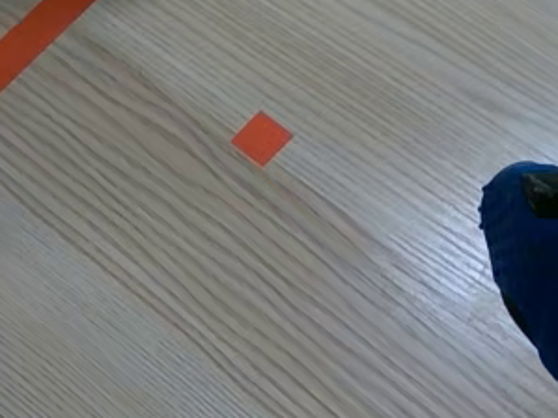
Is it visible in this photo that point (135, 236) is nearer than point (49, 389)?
No

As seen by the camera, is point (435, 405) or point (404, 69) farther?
point (404, 69)

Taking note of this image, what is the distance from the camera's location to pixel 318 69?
0.332 metres

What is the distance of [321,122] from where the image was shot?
1.062 feet

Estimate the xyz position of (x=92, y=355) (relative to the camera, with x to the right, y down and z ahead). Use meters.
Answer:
(-0.073, 0.057, 0.289)

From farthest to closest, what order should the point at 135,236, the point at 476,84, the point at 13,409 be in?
the point at 476,84
the point at 135,236
the point at 13,409

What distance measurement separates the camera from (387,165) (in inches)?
12.53

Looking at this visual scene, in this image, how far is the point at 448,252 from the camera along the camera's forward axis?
30.6 centimetres

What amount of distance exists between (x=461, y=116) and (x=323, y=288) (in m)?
0.101

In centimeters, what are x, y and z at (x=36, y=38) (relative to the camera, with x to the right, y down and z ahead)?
(-11.3, -7.9, 33.4)

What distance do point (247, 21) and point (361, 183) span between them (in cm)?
9.5

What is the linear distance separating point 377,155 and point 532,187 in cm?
21.8

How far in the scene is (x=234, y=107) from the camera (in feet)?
1.067

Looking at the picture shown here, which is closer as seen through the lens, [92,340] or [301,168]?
[92,340]

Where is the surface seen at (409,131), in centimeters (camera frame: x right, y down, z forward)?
(5.8, -3.5, 32.3)

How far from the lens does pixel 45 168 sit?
0.313 metres

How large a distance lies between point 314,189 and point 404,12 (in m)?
0.100

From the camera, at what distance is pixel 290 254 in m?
0.304

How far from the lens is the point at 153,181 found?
0.313m

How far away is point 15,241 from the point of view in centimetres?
30.3

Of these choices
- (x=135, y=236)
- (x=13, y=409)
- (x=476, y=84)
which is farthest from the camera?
(x=476, y=84)

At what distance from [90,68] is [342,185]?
12.6cm

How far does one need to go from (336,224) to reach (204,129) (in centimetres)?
7.2
